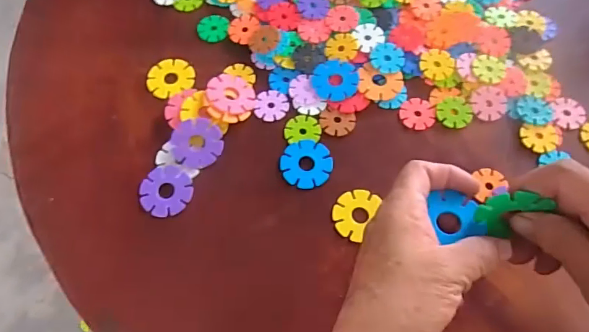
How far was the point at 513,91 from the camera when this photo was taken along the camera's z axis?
394 mm

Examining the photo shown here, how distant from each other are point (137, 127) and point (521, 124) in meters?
0.341

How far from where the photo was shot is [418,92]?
0.402 metres

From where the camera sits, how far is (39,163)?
371 millimetres

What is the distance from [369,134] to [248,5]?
0.183m

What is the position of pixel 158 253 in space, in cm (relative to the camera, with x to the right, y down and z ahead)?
(-10.6, 6.8, 33.6)

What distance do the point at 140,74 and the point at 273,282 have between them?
0.232m

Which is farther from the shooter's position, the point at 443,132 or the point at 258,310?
the point at 443,132

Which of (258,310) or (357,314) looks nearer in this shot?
(357,314)

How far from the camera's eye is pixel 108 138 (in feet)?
1.254

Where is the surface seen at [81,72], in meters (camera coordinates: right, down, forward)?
(-0.200, -0.088, 0.407)

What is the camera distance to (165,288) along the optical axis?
323 mm

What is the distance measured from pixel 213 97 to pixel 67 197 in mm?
148

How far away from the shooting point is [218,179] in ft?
1.199

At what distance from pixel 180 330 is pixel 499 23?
39.7 centimetres

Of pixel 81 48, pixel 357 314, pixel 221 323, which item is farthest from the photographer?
pixel 81 48

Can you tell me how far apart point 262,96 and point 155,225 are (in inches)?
5.78

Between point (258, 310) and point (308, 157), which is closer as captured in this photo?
point (258, 310)

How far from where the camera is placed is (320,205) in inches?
14.10

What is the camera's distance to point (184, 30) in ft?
1.427

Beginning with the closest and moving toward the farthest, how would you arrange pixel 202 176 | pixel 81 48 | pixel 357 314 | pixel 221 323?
pixel 357 314
pixel 221 323
pixel 202 176
pixel 81 48

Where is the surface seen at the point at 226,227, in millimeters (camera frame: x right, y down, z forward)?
(-55, 49, 351)

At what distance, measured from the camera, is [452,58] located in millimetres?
405
